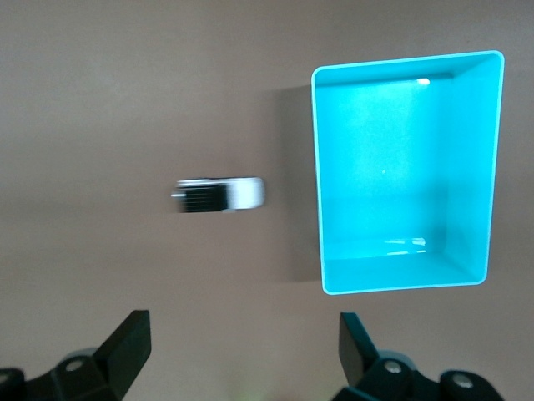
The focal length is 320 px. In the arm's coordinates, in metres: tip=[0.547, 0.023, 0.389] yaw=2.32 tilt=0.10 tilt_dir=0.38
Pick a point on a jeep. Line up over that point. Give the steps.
Jeep: at (221, 195)
Where the gripper would land: (268, 187)
Gap right in the picture ≈ -0.078 m
Gap up in the picture ≈ -0.009 m
Picture right, in the arm's axes = (cos(yaw), sin(yaw)) = (cos(2.32), sin(2.32)) = (-0.681, 0.732)
Picture up, in the arm's axes = (-sin(yaw), cos(yaw)) = (-0.732, -0.681)
Move = gap right × picture right + gap up × picture up = -0.078 × (-0.681, 0.732) + (-0.009) × (-0.732, -0.681) = (0.060, -0.051) m
Goal = tip + move = (0.547, 0.023) + (0.060, -0.051) = (0.607, -0.028) m
Distance to move = √(0.060² + (-0.051)²) = 0.079 m
Already lined up (within 0.02 m)? 0.079 ≥ 0.02, so no
